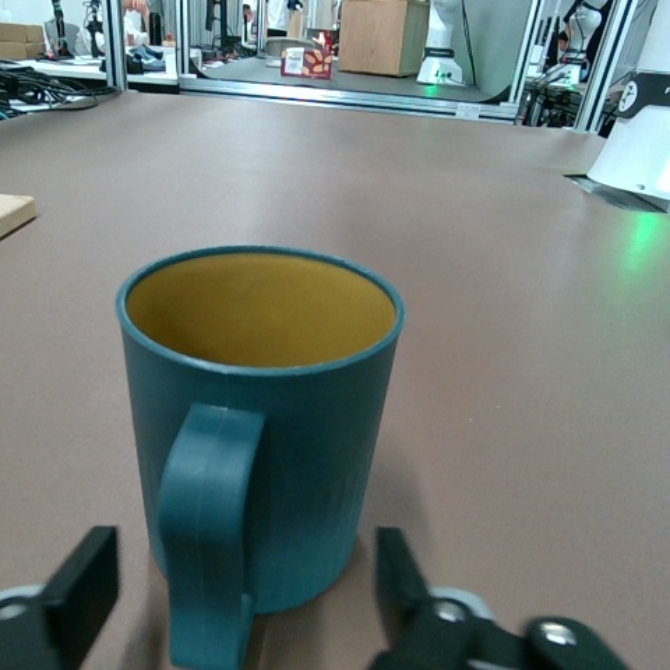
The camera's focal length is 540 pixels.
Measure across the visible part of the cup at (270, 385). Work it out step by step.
Physical size ≈ 11.5 cm
Opposite edges: (252, 248), (301, 602)
Size in pixels = √((301 − 252)² + (602 − 248)²) = 357 px
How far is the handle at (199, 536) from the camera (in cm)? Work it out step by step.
Physical size ≈ 1.8 cm
Opposite edges: (160, 534), (242, 539)
Size in pixels = √((242 − 160)² + (539 − 534)²) = 82 px
Distance from the camera = focal length × physical size ÷ size in pixels = 540 × 1.8 ÷ 82 = 11.9 cm
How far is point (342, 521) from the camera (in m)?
0.16
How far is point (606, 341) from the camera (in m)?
0.35
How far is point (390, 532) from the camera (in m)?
0.15
